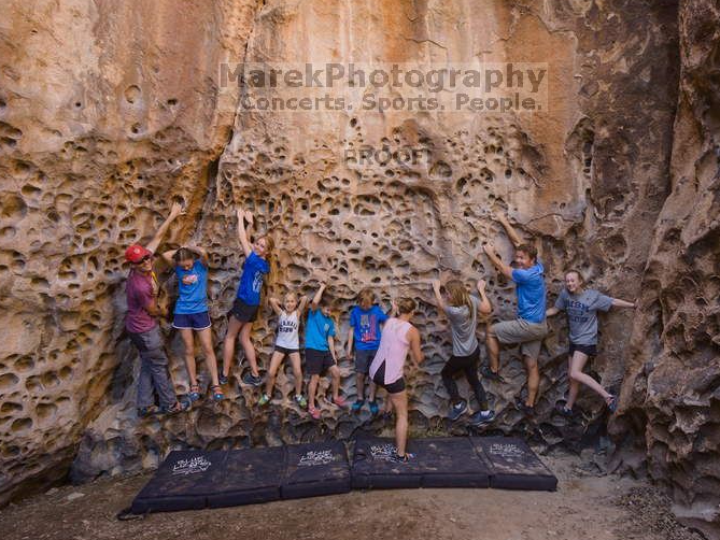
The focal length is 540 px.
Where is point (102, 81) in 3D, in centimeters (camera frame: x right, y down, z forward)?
(-215, -158, 466)

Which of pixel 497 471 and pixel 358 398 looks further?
pixel 358 398

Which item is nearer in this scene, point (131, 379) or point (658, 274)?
point (658, 274)

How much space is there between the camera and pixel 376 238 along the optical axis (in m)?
5.23

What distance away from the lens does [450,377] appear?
5002mm

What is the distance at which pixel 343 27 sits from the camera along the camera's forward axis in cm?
533

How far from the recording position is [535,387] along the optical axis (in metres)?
5.01

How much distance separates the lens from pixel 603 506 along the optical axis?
4.01 m

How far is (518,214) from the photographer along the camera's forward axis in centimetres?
520

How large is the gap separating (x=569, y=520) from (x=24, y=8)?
5524mm

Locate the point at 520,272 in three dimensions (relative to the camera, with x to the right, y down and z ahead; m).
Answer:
(1.44, 0.02, 4.79)

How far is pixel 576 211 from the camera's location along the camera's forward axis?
201 inches

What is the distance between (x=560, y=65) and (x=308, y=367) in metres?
3.74

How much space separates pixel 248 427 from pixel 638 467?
11.2ft

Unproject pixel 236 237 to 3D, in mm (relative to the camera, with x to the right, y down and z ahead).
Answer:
(-1159, -308, 5155)

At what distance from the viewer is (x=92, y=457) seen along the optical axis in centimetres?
480

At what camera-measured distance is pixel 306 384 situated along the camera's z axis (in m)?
5.12

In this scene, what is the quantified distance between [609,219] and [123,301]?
4485mm

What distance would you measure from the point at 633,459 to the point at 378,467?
2.13 meters

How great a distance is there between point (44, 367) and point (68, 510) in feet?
3.73
